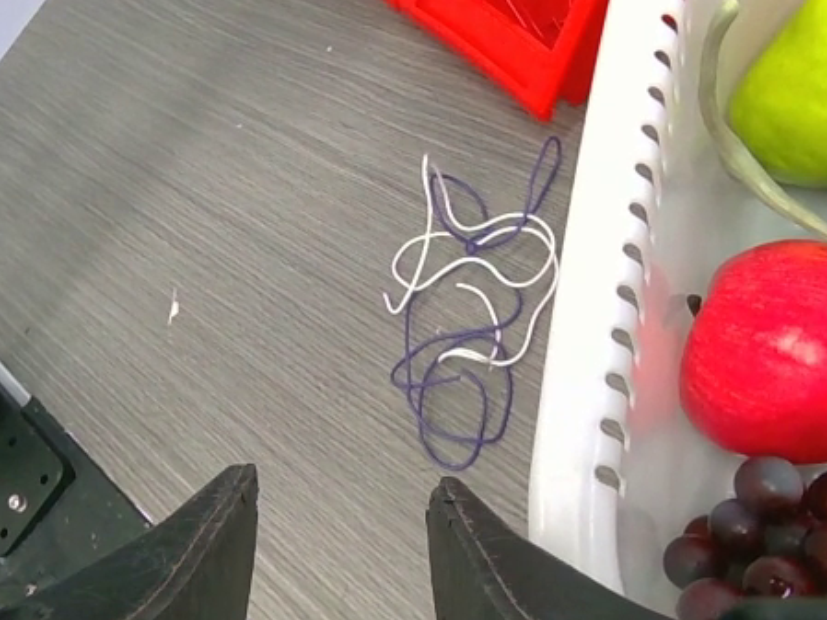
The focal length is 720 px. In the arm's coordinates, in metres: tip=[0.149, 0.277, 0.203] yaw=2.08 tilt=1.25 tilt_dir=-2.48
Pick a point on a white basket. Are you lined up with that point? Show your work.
White basket: pixel (621, 470)
Going straight down, the gripper lands at: (523, 582)
Offset right in the picture ≈ 0.052 m
Offset up in the picture ≈ 0.012 m
Picture right, in the arm's axes = (cos(yaw), sin(yaw)) = (cos(2.08), sin(2.08)) = (-0.487, 0.873)
Picture up, in the arm's axes = (-sin(yaw), cos(yaw)) = (-0.873, -0.487)
Move = offset right × picture right + offset up × picture up = 0.052 × (-0.487, 0.873) + 0.012 × (-0.873, -0.487) = (-0.036, 0.040) m
New position = tip + move = (0.149, 0.277) + (-0.036, 0.040) = (0.113, 0.317) m
Length of the move = √((-0.036)² + 0.040²) = 0.054 m
Lined up (within 0.02 m)? 0.054 ≥ 0.02, so no
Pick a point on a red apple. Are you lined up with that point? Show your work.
Red apple: pixel (802, 359)
Going straight down, the gripper lands at: (523, 582)
Offset right in the picture ≈ 0.106 m
Offset up in the picture ≈ 0.055 m
Picture right, in the arm's axes = (cos(yaw), sin(yaw)) = (cos(2.08), sin(2.08)) = (-0.487, 0.873)
Picture up, in the arm's axes = (-sin(yaw), cos(yaw)) = (-0.873, -0.487)
Move = offset right × picture right + offset up × picture up = 0.106 × (-0.487, 0.873) + 0.055 × (-0.873, -0.487) = (-0.100, 0.066) m
New position = tip + move = (0.149, 0.277) + (-0.100, 0.066) = (0.049, 0.343) m
Length of the move = √((-0.100)² + 0.066²) = 0.120 m
Lined up (within 0.02 m)? 0.120 ≥ 0.02, so no
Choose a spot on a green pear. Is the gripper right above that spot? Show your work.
Green pear: pixel (815, 102)
Going straight down, the gripper lands at: (523, 582)
Offset right in the picture ≈ 0.129 m
Offset up in the picture ≈ 0.155 m
Picture right, in the arm's axes = (cos(yaw), sin(yaw)) = (cos(2.08), sin(2.08)) = (-0.487, 0.873)
Picture up, in the arm's axes = (-sin(yaw), cos(yaw)) = (-0.873, -0.487)
Move = offset right × picture right + offset up × picture up = 0.129 × (-0.487, 0.873) + 0.155 × (-0.873, -0.487) = (-0.198, 0.037) m
New position = tip + move = (0.149, 0.277) + (-0.198, 0.037) = (-0.049, 0.314) m
Length of the move = √((-0.198)² + 0.037²) = 0.201 m
Lined up (within 0.02 m)? 0.201 ≥ 0.02, so no
